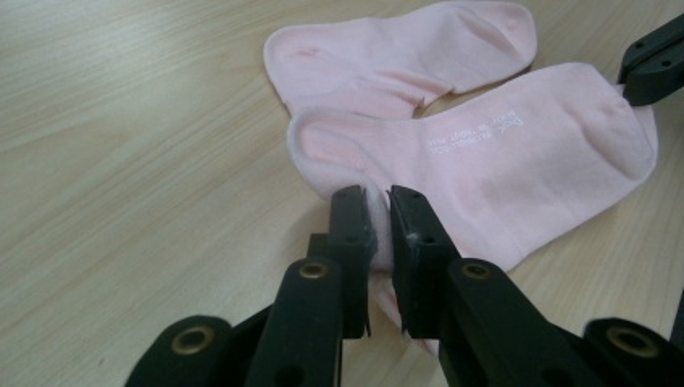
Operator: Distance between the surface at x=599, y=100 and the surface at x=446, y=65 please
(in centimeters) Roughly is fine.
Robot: Approximately 9 centimetres.
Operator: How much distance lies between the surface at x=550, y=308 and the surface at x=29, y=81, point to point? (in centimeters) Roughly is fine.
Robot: Approximately 27 centimetres.
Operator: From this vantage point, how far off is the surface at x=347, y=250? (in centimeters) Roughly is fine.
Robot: Approximately 8 centimetres.
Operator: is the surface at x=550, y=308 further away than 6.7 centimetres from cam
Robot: Yes.
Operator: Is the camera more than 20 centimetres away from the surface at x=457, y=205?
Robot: No.
